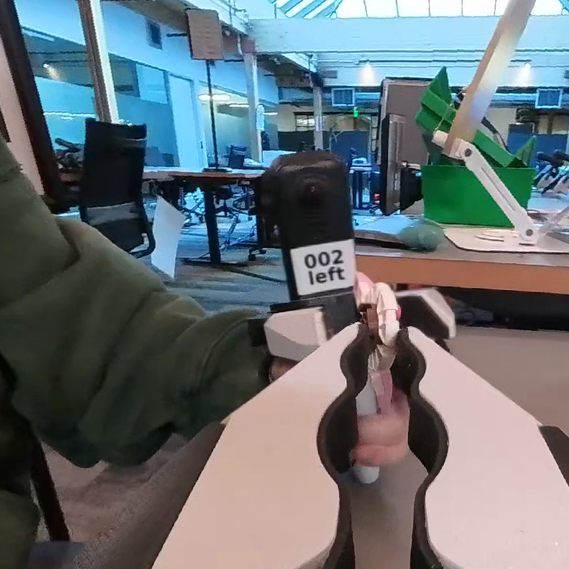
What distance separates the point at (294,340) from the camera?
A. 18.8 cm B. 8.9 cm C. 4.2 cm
A
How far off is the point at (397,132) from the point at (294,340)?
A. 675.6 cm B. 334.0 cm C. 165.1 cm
C
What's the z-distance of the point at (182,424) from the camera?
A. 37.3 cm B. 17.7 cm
A
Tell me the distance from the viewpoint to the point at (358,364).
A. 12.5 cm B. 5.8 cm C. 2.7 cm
A
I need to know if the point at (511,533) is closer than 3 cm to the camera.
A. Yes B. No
B
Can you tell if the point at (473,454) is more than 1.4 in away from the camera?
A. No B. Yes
B
